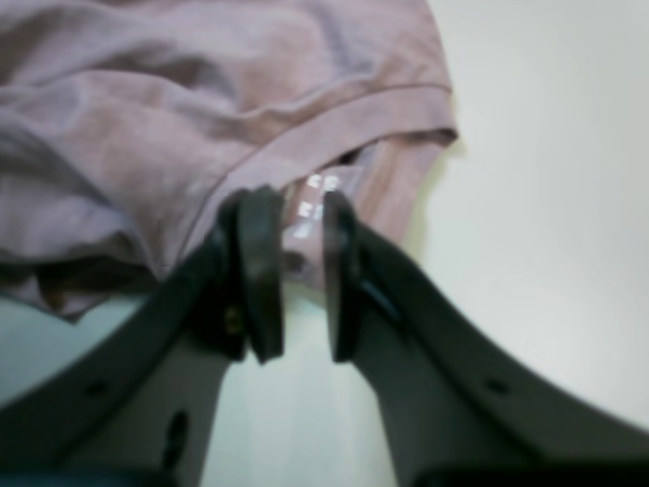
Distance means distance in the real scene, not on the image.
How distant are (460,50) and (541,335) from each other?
140 millimetres

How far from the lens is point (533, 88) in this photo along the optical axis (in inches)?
7.94

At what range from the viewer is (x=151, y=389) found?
5.9 centimetres

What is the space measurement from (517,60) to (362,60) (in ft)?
0.264

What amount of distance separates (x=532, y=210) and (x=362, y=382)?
0.113 metres

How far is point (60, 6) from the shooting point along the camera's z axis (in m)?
0.166

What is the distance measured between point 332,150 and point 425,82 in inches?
2.11

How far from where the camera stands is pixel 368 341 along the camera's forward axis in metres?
0.089

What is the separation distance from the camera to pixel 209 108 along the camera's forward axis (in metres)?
0.168

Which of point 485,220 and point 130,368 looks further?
point 485,220

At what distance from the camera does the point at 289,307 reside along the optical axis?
7.27 inches

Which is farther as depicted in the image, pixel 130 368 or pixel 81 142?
pixel 81 142

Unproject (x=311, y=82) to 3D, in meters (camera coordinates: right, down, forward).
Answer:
(-0.006, -0.073, 0.185)

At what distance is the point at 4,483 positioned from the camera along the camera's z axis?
1.42 inches

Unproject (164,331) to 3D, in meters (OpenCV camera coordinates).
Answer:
(-0.028, 0.015, 0.068)

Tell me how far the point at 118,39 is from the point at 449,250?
6.77 inches

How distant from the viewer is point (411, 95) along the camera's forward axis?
7.21 inches

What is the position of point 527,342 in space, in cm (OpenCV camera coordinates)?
(9.1, 4.5, 18.8)

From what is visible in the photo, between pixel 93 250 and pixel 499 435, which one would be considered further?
pixel 93 250

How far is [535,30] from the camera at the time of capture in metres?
0.204

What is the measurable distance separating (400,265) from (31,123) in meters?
0.148
